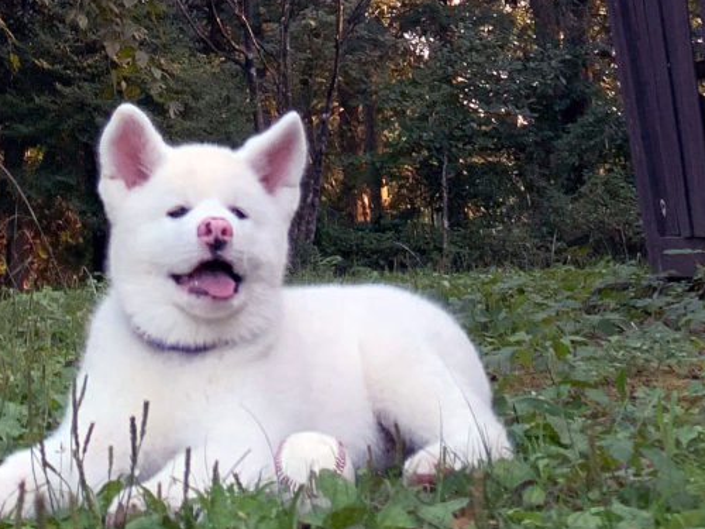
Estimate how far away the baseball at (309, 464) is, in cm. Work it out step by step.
Edges: (275, 465), (352, 465)
True span ≈ 19.3 cm
Span in pixels = 352 - 275 = 77 px
Focal length ≈ 1370 px
Depth = focal length · true span / span in pixels = 1370 · 19.3 / 77 = 343.4 cm
